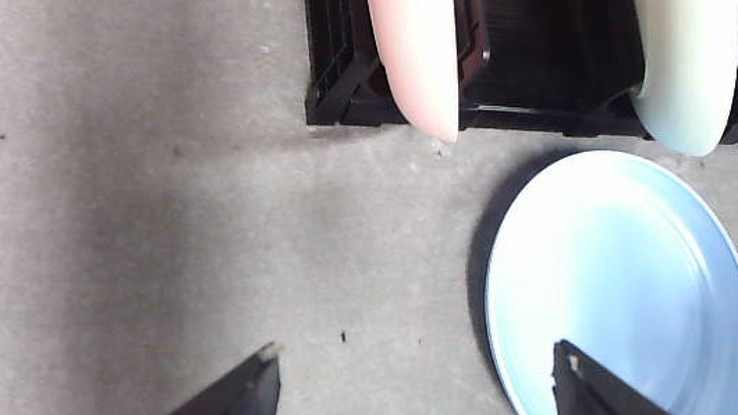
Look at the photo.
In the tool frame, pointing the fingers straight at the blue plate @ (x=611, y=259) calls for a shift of 13 cm right and 10 cm down.
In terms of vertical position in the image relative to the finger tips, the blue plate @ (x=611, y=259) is further up.
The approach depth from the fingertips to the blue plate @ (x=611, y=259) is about 27 cm.
